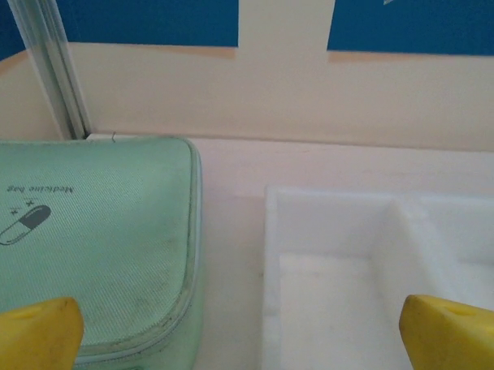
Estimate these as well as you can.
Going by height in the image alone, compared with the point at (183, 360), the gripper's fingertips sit higher.
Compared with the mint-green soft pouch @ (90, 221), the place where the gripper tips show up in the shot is lower.
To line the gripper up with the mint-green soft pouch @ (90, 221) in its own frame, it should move 11.0 cm left and 4.9 cm down.
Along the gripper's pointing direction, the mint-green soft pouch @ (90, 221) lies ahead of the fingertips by 13.6 cm.
